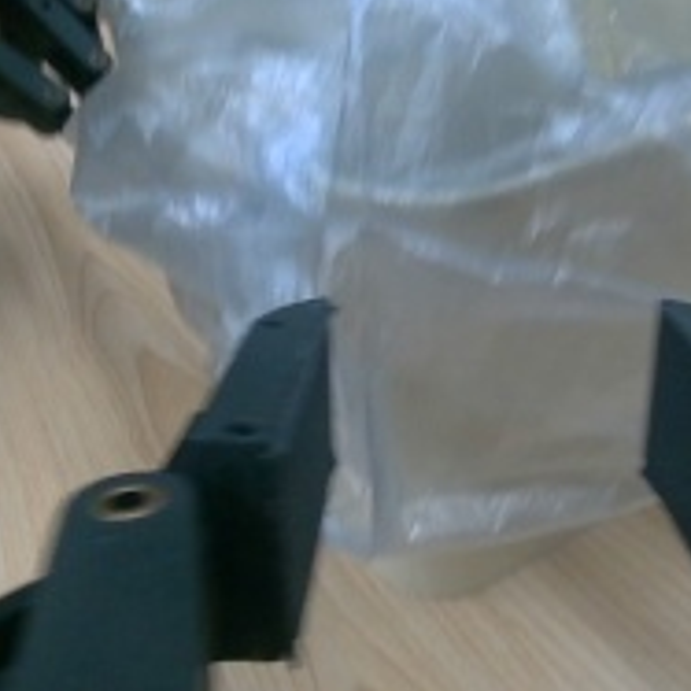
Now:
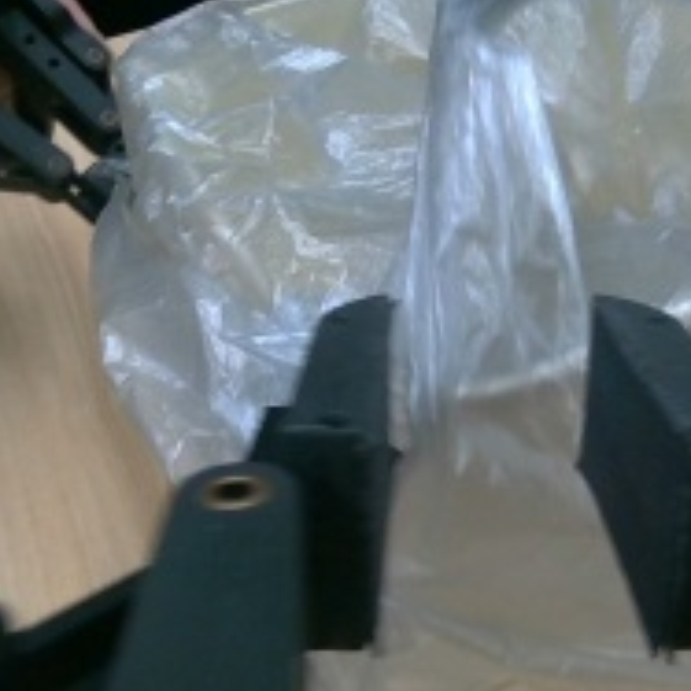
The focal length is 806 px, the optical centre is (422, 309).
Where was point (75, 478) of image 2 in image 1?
[54, 407]
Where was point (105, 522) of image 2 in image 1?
[85, 448]
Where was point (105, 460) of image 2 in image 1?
[84, 390]
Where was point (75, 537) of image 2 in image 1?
[56, 461]
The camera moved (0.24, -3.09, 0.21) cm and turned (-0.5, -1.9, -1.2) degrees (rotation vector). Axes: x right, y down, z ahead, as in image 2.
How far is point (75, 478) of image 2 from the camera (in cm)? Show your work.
Same point in image 1: (54, 407)
Lens distortion: small
Corrected for the turn = (54, 407) rotated by (0.5, 1.9, 1.2) degrees = (84, 391)
Disparity in y = 391 - 478 = -87 px
Pixels from centre = 391 - 309 = 82 px
Depth = (focal length * move down - pixels from centre * move ahead) / disparity = (806 * (-3.09) - 82 * 0.21) / (-87) = (-2490.54 - 17.22) / (-87) = -2507.76 / (-87) = 28.8 cm
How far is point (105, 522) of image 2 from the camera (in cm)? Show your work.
Same point in image 1: (85, 448)
Lens distortion: small
Corrected for the turn = (85, 448) rotated by (0.5, 1.9, 1.2) degrees = (114, 432)
Disparity in y = 432 - 522 = -90 px
Pixels from centre = 432 - 309 = 123 px
Depth = (focal length * move down - pixels from centre * move ahead) / disparity = (806 * (-3.09) - 123 * 0.21) / (-90) = (-2490.54 - 25.83) / (-90) = -2516.37 / (-90) = 28.0 cm
